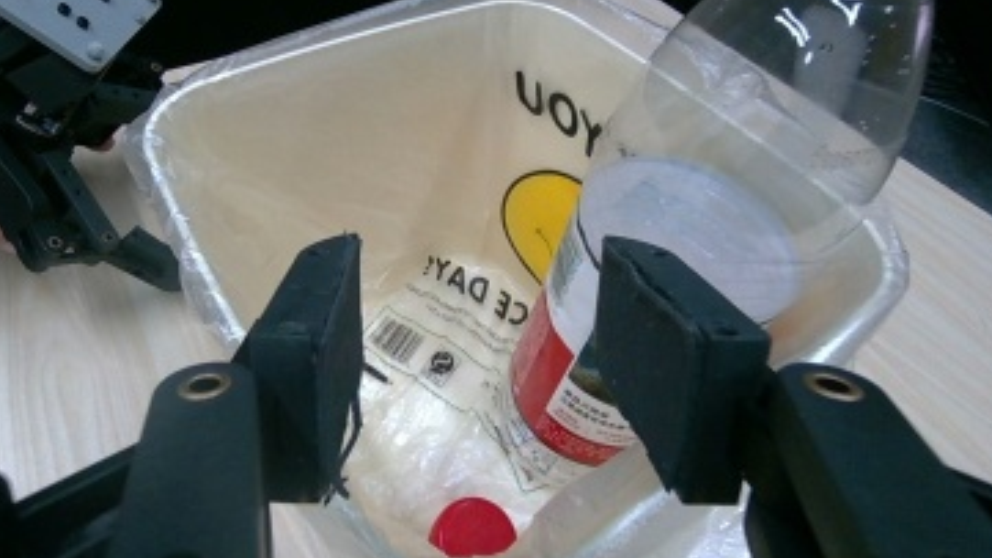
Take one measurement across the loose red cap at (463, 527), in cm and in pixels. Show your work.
Actual span ≈ 3.2 cm
Opposite edges: (432, 527), (515, 527)
Span in pixels = 515 − 432 = 83 px
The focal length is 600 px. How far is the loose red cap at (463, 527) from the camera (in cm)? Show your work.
Distance from the camera = focal length × actual span / span in pixels = 600 × 3.2 / 83 = 23.1 cm
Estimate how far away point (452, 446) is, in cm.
24.9
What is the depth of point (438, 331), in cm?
28.4
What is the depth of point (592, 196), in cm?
16.0
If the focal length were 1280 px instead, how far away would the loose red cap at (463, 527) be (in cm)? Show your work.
Distance from the camera = focal length × actual span / span in pixels = 1280 × 3.2 / 83 = 49.3 cm
